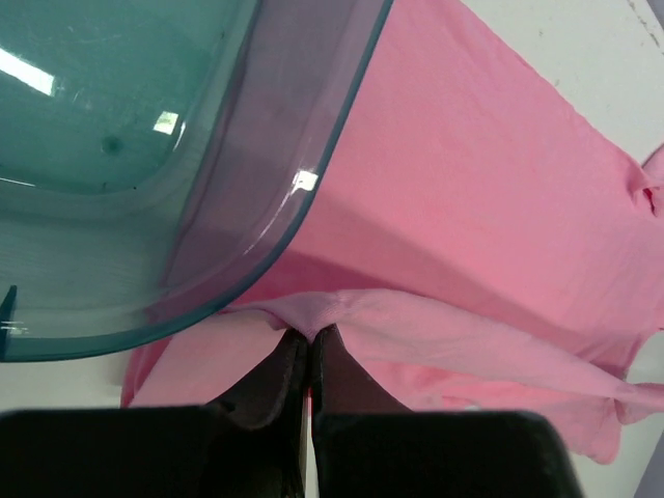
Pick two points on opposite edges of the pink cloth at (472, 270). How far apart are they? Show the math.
Actual size ≈ 27.4 cm
Opposite edges: (409, 391), (563, 98)
Size in the image = √((563 − 409)² + (391 − 98)²) = 331 px
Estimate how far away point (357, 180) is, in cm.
25.3
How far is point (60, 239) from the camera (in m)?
0.180
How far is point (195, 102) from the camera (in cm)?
19.3
